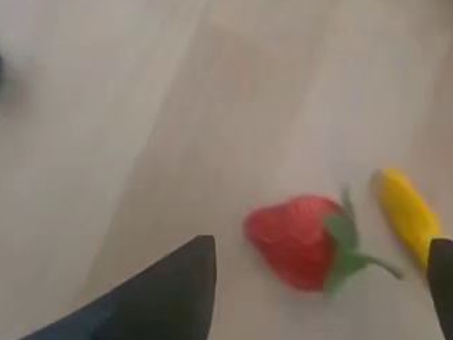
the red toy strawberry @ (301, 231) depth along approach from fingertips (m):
0.03
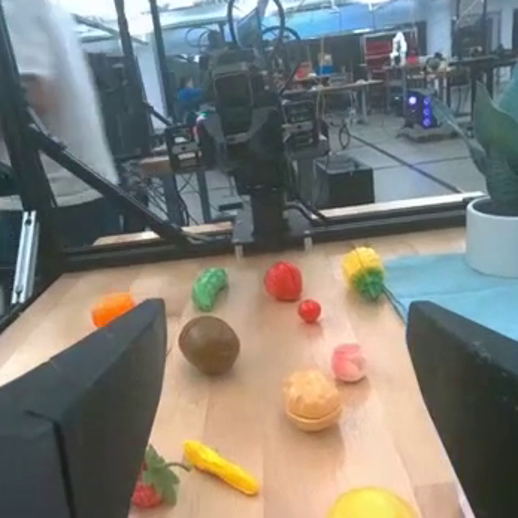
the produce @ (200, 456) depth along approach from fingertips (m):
0.17
